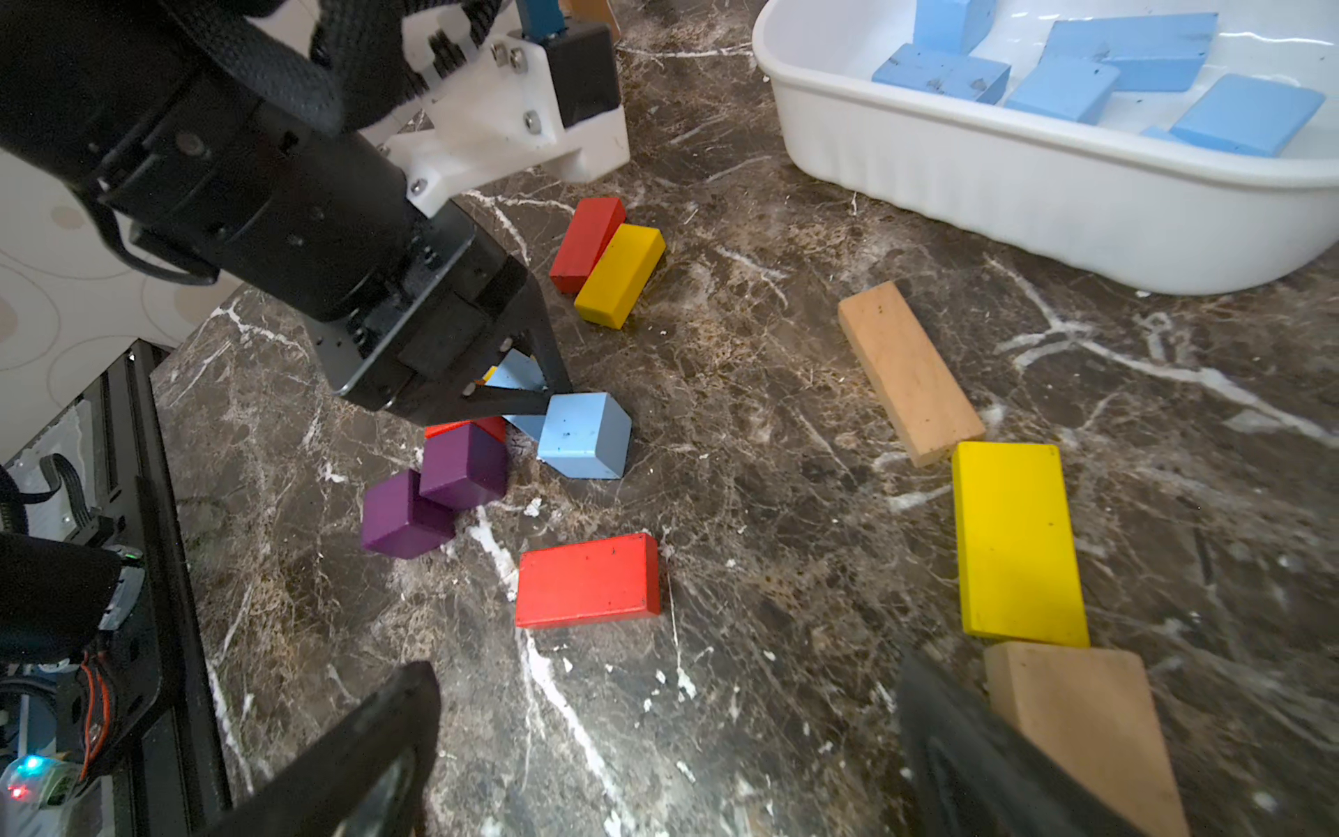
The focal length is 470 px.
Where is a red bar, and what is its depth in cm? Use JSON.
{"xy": [583, 582], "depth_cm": 19.4}
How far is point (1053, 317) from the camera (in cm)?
19.2
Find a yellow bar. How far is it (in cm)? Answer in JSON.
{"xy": [621, 274], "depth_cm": 26.6}
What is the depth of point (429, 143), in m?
0.154
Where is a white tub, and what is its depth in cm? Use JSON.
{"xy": [1178, 219], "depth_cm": 15.0}
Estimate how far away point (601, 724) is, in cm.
18.4
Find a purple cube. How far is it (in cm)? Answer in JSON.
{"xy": [406, 524], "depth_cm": 22.1}
